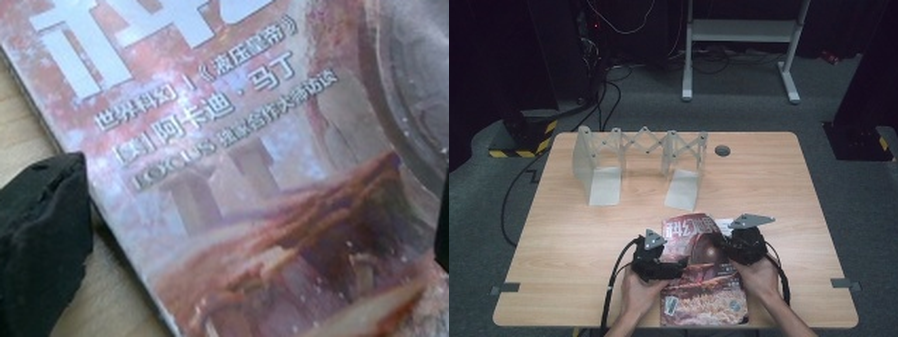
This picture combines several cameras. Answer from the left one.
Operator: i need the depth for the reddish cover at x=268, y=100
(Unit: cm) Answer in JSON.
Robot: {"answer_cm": 11.3}
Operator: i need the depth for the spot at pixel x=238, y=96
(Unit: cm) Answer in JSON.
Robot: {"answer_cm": 11.2}
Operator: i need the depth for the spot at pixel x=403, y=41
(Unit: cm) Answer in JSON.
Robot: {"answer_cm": 11.8}
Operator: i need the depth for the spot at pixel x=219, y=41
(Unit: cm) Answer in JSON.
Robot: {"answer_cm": 11.6}
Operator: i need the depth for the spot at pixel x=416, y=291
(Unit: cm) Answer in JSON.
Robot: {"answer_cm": 9.5}
